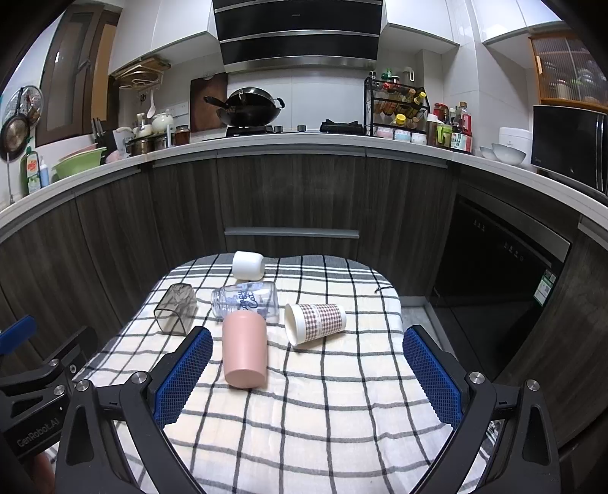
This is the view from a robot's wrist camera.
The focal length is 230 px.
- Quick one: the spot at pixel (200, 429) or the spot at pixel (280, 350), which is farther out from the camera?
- the spot at pixel (280, 350)
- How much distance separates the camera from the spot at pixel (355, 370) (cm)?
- 33.9 centimetres
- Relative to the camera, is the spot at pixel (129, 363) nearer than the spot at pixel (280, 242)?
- yes
